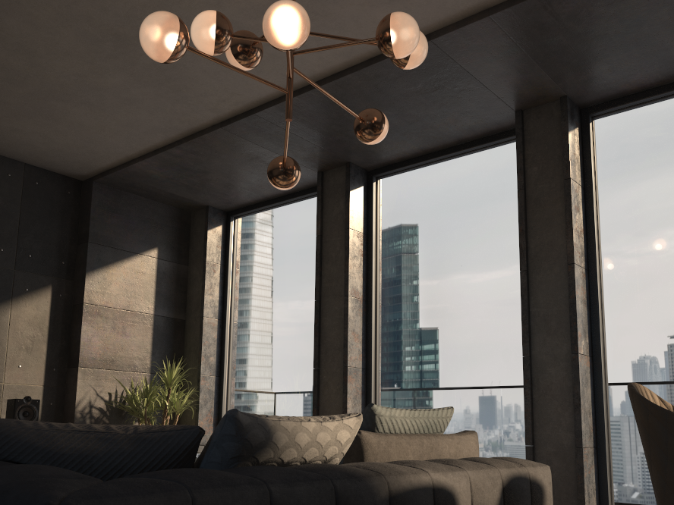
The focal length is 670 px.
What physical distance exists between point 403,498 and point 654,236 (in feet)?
11.5

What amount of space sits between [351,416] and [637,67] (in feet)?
11.8

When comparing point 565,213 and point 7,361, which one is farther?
point 7,361

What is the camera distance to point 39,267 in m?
6.13

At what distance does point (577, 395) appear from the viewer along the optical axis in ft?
14.1

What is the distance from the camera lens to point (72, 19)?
13.4 ft

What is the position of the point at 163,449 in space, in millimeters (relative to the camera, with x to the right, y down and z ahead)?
(-408, 462, 1531)

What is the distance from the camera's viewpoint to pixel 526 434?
14.6 feet

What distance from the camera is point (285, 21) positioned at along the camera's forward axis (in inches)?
105

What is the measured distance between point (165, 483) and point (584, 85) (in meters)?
4.30

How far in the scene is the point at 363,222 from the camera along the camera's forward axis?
602cm

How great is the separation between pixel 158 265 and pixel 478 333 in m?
3.47

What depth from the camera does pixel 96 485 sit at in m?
1.14

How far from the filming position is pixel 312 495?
1430 mm

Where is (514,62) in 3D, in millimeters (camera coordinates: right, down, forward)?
(1128, -1198, 4427)

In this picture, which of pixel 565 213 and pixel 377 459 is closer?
pixel 377 459

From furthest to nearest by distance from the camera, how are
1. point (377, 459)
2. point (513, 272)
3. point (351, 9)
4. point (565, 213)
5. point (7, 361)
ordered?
point (7, 361), point (513, 272), point (565, 213), point (351, 9), point (377, 459)

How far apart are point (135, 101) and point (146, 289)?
90.7 inches

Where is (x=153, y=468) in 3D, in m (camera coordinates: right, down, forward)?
(-0.43, 0.51, 1.53)

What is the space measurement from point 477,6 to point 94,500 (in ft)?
11.8

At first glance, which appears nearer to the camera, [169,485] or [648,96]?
[169,485]

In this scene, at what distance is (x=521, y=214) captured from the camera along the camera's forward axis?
4.84 metres

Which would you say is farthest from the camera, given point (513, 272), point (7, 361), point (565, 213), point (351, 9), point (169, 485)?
point (7, 361)
